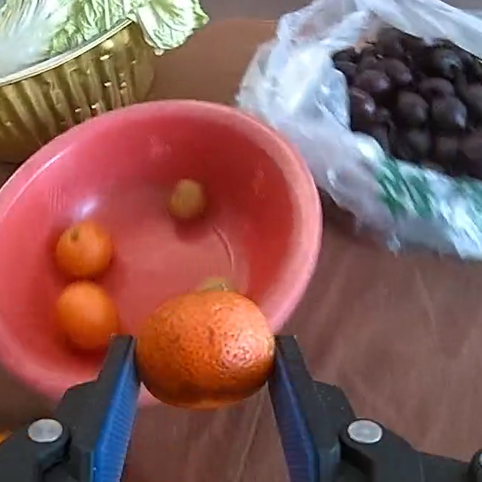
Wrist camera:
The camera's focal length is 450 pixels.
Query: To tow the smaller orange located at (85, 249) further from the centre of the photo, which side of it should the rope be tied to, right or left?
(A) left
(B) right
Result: A
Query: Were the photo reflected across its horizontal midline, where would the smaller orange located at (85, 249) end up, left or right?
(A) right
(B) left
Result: B
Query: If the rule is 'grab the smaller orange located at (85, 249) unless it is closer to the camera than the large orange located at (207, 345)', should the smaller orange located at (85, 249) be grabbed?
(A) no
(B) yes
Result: B
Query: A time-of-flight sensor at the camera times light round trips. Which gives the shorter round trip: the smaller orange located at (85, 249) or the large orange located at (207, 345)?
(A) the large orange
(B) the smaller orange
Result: A
